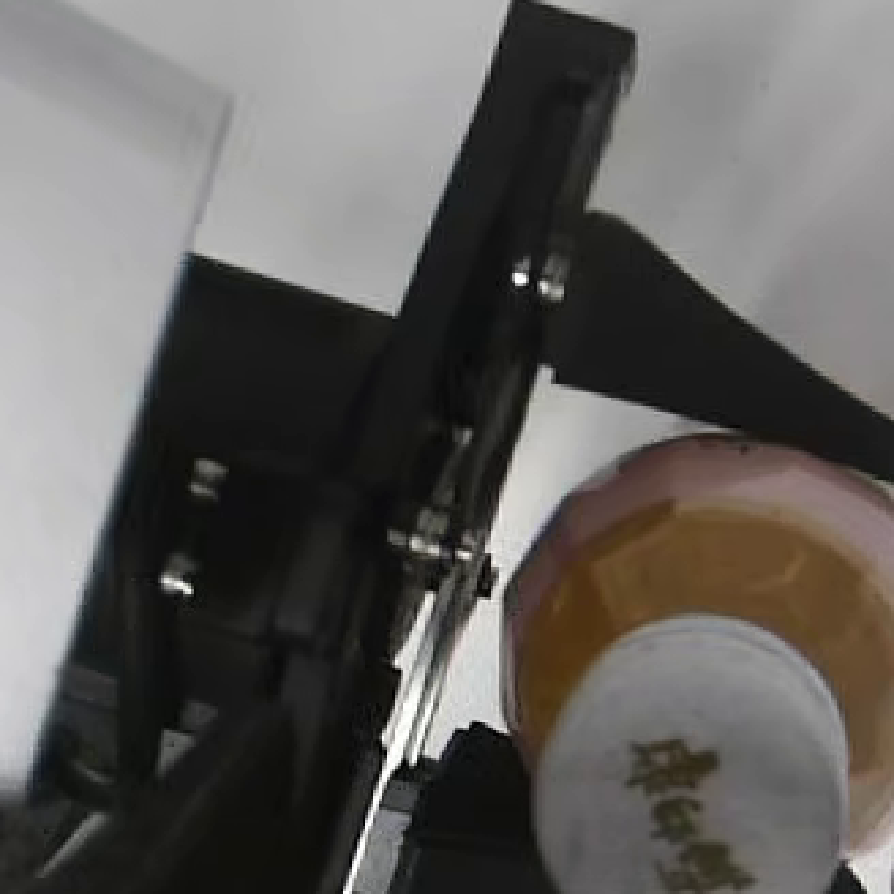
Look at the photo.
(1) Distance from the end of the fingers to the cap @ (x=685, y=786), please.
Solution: 0.3 inches.
